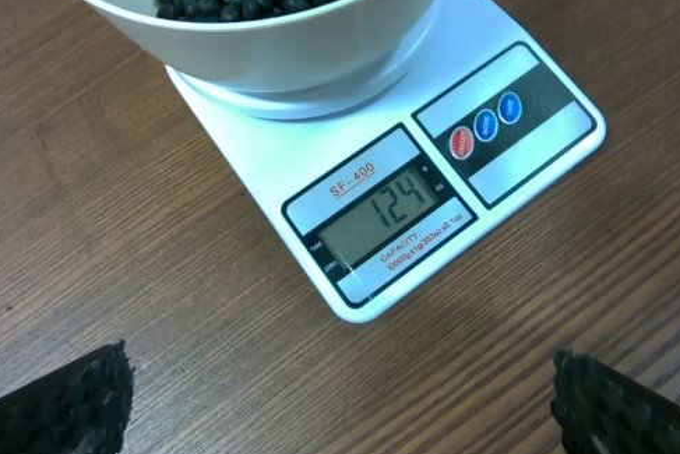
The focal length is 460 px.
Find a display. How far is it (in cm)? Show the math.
Location: (400, 200)
Opposite edges: (331, 250), (423, 183)
Apparent size = sqrt((423 - 331)^2 + (250 - 183)^2) = 114 px
Physical size ≈ 5.0 cm
Depth = focal length * physical size / apparent size = 460 * 5.0 / 114 = 20.2 cm
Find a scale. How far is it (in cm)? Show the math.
Location: (387, 161)
Opposite edges: (258, 203), (510, 18)
Apparent size = sqrt((510 - 258)^2 + (203 - 18)^2) = 313 px
Physical size ≈ 15.0 cm
Depth = focal length * physical size / apparent size = 460 * 15.0 / 313 = 22.0 cm
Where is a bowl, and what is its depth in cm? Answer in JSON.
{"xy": [291, 52], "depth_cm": 14.4}
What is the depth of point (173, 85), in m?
0.249
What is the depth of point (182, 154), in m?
0.235
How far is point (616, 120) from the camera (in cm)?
22.5
